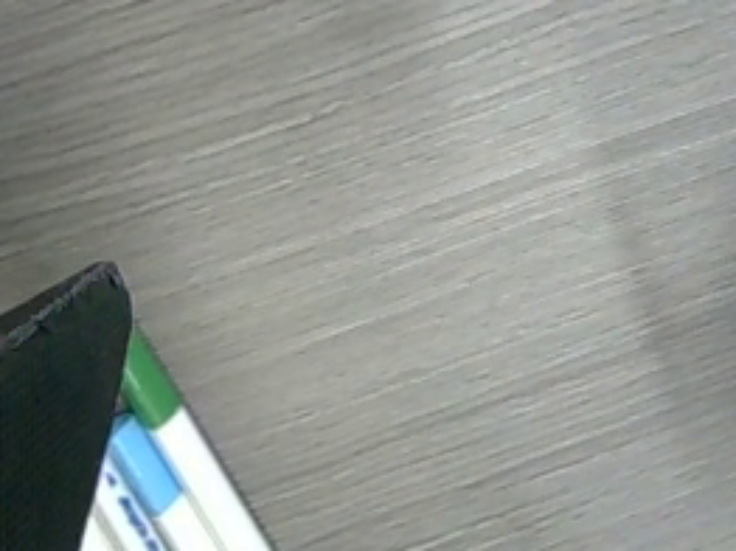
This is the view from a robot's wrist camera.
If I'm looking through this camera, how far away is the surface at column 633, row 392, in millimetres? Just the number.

356

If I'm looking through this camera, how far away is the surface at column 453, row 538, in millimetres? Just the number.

371

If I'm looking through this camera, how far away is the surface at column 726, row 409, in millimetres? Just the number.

360

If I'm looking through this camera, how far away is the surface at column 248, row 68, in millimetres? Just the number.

311

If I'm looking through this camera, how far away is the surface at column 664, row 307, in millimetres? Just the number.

345

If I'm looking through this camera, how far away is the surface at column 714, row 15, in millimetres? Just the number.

311

